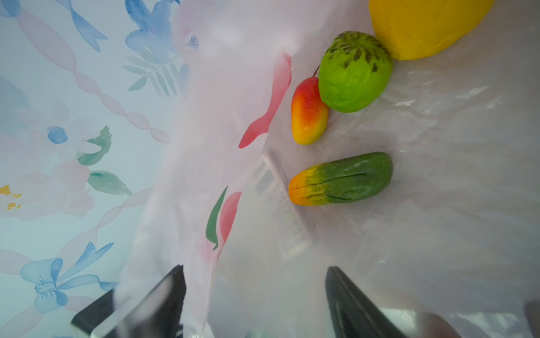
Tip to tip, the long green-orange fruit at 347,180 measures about 12.4 cm.
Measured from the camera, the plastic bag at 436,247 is 17.7 cm away.
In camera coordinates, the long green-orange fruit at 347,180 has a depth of 20.9 cm.
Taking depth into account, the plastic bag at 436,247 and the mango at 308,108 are 18.7 cm apart.
